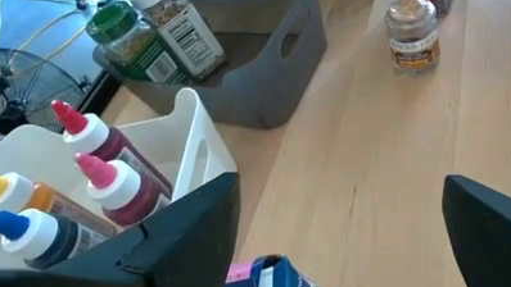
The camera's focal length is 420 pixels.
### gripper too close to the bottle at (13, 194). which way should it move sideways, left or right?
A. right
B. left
A

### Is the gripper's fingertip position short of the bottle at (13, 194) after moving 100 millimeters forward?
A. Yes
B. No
A

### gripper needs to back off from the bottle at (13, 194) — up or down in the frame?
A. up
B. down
A

